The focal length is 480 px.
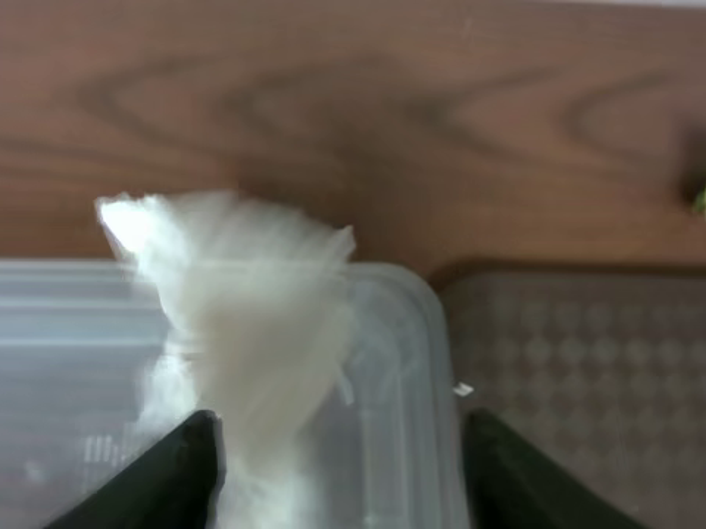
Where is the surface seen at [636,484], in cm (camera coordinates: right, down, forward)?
(13.7, 10.6, 23.3)

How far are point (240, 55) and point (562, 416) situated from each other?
27.4 centimetres

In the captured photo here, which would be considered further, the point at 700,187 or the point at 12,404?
the point at 700,187

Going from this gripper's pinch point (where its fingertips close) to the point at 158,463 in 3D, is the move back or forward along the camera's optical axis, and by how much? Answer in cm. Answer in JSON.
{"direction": "back", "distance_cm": 2.6}

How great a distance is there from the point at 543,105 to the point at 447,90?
0.200 ft

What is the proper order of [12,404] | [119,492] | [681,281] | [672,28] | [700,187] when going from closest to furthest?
[119,492]
[12,404]
[681,281]
[700,187]
[672,28]

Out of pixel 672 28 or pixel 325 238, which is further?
pixel 672 28

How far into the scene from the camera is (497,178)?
0.28 metres

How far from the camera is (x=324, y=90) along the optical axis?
0.950 feet

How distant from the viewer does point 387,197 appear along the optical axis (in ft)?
0.89

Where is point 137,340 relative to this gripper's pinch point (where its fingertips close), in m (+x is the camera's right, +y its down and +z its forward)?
(-0.100, 0.003, 0.133)

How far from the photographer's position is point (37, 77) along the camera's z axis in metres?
0.27

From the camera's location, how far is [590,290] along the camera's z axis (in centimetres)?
26.0

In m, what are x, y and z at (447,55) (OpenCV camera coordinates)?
(0.060, -0.134, 0.307)

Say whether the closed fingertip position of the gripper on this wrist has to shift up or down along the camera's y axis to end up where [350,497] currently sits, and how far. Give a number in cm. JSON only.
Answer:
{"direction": "down", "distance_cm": 7.1}

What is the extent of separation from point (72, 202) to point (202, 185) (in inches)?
2.74

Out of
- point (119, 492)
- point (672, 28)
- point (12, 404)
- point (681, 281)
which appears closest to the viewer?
point (119, 492)

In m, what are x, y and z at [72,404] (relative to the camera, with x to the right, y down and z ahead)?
(-0.132, 0.066, 0.218)

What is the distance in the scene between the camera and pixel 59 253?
242 millimetres

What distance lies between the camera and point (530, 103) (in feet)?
0.99

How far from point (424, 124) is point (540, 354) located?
0.15 metres

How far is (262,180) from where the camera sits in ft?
0.88

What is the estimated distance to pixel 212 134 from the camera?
0.894 ft

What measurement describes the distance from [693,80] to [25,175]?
41.6 centimetres

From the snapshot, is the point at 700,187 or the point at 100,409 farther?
the point at 700,187

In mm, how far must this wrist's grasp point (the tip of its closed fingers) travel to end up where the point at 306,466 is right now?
130

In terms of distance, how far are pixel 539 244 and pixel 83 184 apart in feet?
0.83
